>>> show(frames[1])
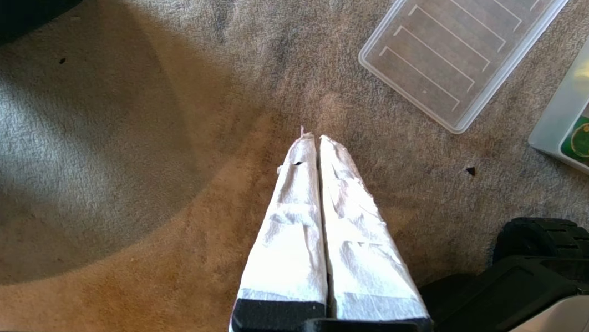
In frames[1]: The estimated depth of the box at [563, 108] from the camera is 48.6 cm.
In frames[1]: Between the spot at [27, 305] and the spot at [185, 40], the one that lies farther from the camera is the spot at [27, 305].
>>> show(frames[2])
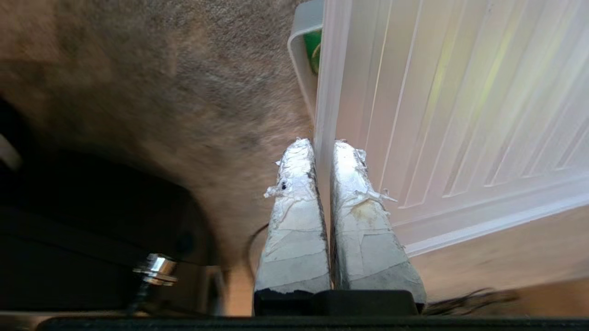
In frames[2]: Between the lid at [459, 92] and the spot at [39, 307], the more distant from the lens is the spot at [39, 307].
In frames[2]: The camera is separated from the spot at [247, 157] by 47.3 cm.
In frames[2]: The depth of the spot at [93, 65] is 34.0 cm.
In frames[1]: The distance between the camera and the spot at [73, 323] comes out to 59.1 cm.
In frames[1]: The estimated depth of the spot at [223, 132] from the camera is 53.5 cm.
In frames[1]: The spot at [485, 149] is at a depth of 54.0 cm.
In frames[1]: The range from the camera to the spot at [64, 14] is 50.4 cm.
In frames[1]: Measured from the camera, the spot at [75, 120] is 53.3 cm away.
